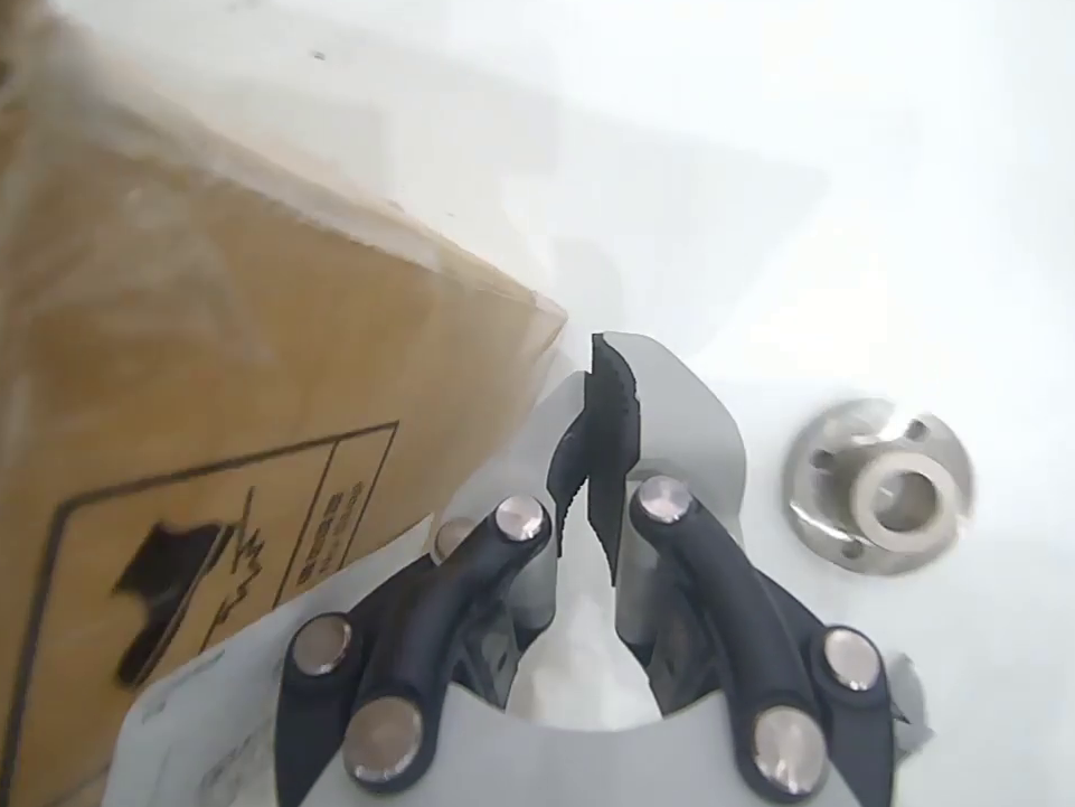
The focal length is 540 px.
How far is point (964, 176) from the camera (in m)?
0.165
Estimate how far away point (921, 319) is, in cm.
16.9
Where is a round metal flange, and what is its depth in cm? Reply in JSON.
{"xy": [874, 480], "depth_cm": 16.4}
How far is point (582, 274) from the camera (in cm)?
18.2
